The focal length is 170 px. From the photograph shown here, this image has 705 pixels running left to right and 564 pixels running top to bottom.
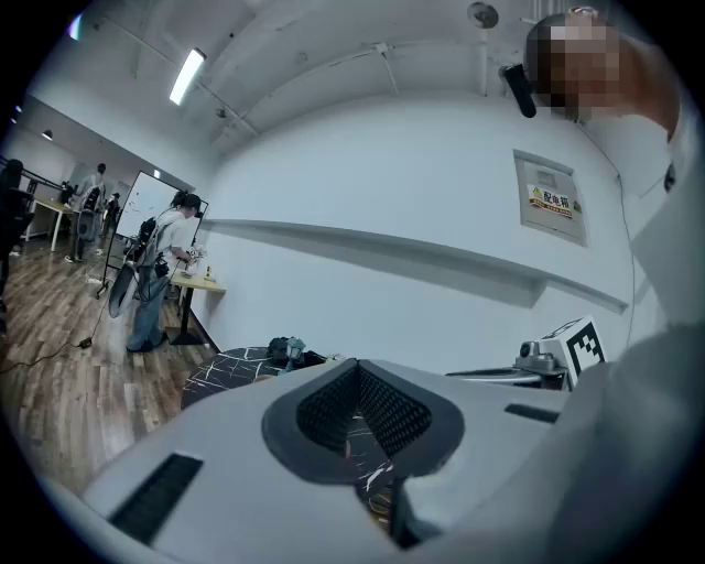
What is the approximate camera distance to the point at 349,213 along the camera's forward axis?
3.008 feet

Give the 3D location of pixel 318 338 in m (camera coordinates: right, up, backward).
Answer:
(-0.224, -0.367, -1.002)

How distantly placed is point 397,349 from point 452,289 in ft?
1.402

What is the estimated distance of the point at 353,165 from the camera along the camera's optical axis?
99.3cm

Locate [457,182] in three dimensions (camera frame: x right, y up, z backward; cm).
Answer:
(53.2, 50.9, -70.5)

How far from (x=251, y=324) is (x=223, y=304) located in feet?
1.952

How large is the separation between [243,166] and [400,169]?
2261 millimetres

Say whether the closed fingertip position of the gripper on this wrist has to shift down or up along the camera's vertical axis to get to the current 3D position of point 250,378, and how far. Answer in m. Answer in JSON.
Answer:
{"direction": "down", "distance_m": 0.315}

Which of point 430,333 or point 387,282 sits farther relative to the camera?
point 387,282

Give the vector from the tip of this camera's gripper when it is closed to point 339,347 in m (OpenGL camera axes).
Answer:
(-0.095, -0.343, -0.831)

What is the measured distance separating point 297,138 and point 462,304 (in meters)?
2.112

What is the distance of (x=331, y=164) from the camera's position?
108.0 centimetres

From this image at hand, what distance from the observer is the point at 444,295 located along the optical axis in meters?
0.795

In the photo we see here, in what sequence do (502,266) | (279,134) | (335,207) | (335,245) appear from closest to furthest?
(502,266)
(335,207)
(335,245)
(279,134)

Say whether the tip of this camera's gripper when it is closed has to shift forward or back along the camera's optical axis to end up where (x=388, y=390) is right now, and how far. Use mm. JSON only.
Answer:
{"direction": "back", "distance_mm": 36}

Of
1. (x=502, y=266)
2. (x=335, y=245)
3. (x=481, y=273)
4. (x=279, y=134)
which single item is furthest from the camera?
(x=279, y=134)

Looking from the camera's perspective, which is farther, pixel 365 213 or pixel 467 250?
pixel 365 213

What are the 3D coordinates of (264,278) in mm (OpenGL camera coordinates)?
(-756, 20, -1305)

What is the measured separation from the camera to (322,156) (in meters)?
1.150

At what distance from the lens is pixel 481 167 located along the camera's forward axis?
0.659 m

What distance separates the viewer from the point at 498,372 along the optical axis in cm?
16.2

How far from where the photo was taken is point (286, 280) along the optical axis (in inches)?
47.28

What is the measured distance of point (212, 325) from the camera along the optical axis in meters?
1.534

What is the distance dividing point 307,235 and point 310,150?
831 millimetres

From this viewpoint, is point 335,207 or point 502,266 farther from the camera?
point 335,207

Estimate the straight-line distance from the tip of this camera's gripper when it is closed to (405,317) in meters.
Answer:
0.793

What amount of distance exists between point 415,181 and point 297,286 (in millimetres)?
1004
